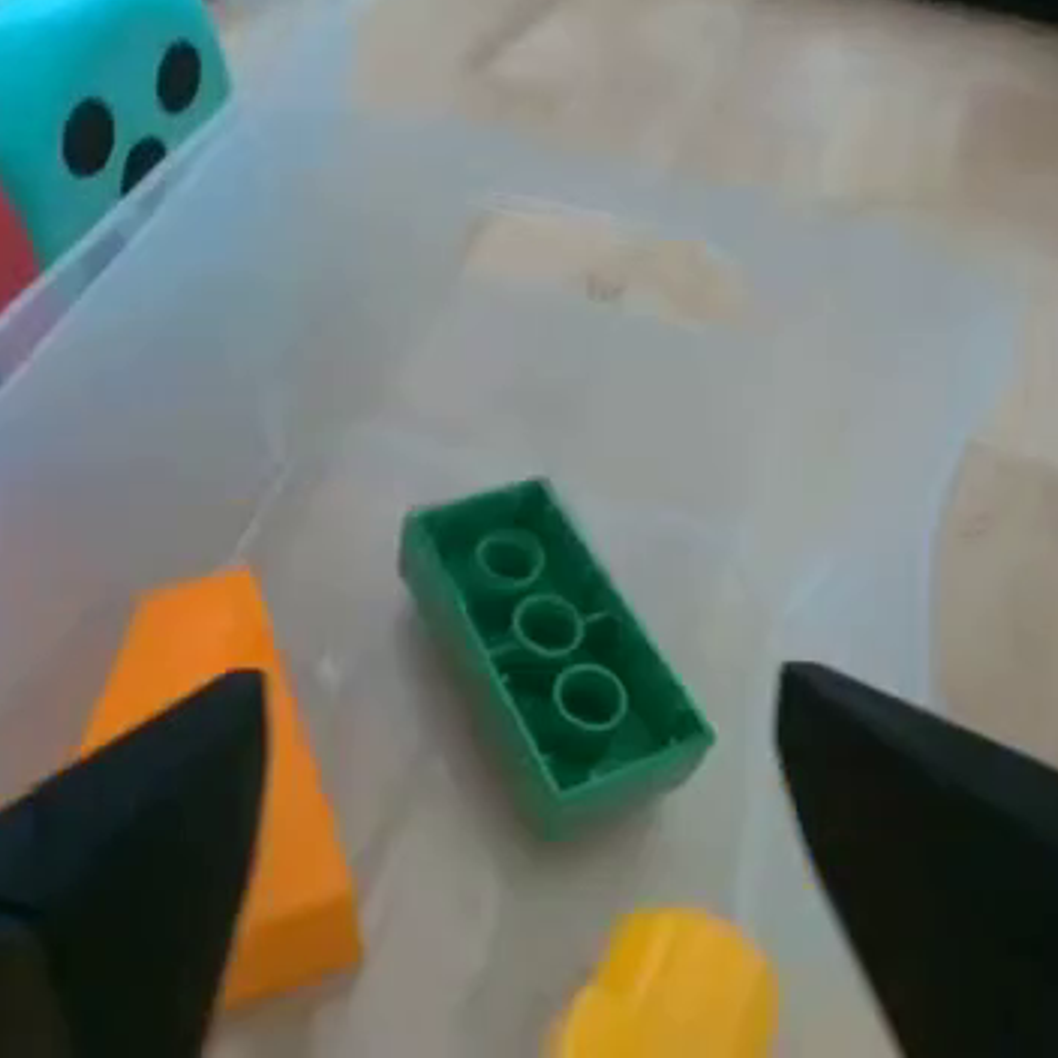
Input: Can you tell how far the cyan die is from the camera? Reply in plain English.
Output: The camera is separated from the cyan die by 0.19 m.
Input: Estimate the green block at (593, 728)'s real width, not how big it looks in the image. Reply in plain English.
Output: For the green block at (593, 728), the width is 0.03 m.
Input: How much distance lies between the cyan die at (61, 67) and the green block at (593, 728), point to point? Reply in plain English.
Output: distance from the cyan die at (61, 67) to the green block at (593, 728) is roughly 0.17 m
